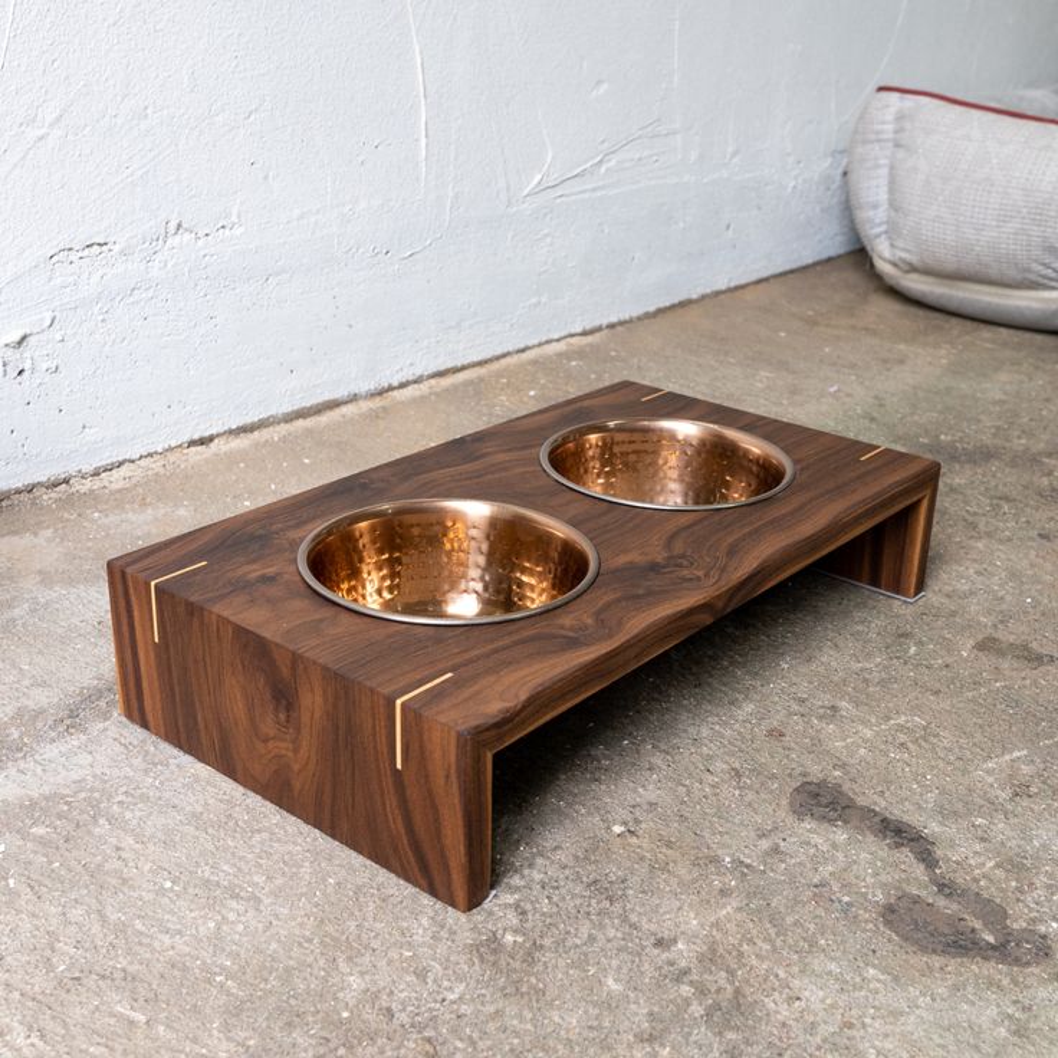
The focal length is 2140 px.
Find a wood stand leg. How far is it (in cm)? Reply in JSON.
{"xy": [447, 811], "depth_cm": 102.0}
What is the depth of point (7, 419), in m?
1.500
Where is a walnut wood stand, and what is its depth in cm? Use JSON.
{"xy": [493, 682], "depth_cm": 103.9}
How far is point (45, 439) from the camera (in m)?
1.528
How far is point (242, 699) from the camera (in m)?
1.103
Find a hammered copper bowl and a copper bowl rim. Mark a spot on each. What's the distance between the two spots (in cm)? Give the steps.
Hammered copper bowl: pixel (447, 562), depth ≈ 123.9 cm
Copper bowl rim: pixel (433, 506), depth ≈ 122.9 cm
Difference across the image ≈ 3.3 cm
Depth difference = 123.9 - 122.9 = 1.0 cm
Straight-line distance = sqrt(difference across the image^2 + depth difference^2) = sqrt(3.3^2 + 1.0^2) = 3.4 cm
